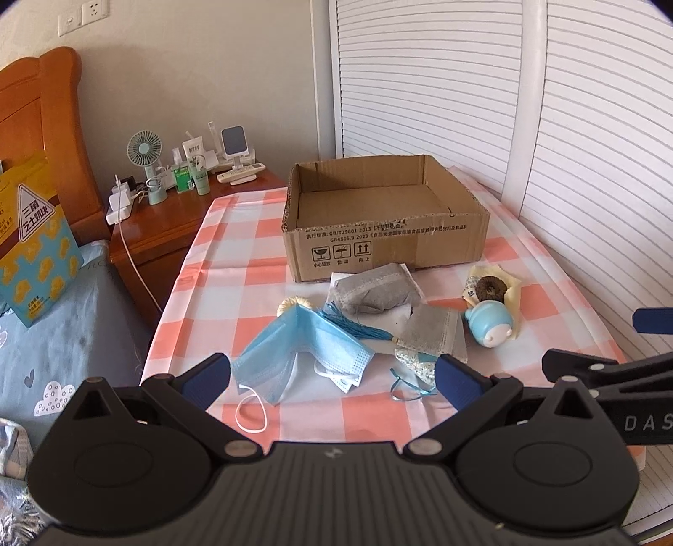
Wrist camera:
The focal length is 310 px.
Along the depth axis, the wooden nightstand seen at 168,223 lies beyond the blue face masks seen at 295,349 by 378 millimetres.
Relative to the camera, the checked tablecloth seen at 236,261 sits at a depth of 440 millimetres.
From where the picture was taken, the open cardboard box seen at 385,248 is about 371 millimetres away.
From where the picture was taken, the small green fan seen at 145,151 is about 693 millimetres away.
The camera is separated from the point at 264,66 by 871 millimetres.
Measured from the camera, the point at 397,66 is 696 millimetres away.
